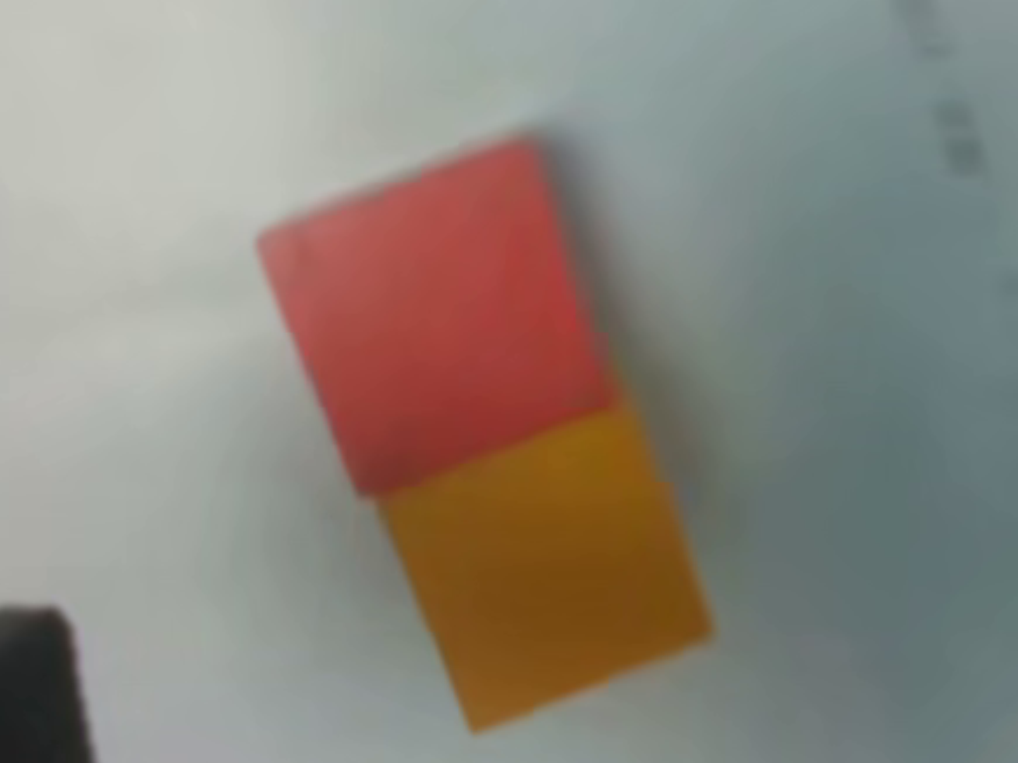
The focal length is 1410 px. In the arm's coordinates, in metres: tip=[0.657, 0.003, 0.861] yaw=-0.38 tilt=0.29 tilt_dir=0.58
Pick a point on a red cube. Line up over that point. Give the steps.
Red cube: at (443, 307)
Where the gripper would land: (539, 435)
Gap right in the image ≈ -0.013 m
Gap up in the image ≈ 0.019 m
Image right, in the arm's axes = (cos(yaw), sin(yaw)) = (cos(-0.38), sin(-0.38)) = (0.929, -0.371)
Image up, in the arm's axes = (-sin(yaw), cos(yaw)) = (0.371, 0.929)
Move = gap right * image right + gap up * image up = -0.013 * (0.929, -0.371) + 0.019 * (0.371, 0.929) = (-0.005, 0.022) m
Goal = tip + move = (0.657, 0.003) + (-0.005, 0.022) = (0.652, 0.025) m
Length of the move = sqrt((-0.005)^2 + 0.022^2) = 0.023 m
Lined up before moving (within 0.02 m)? 0.023 >= 0.02, so no
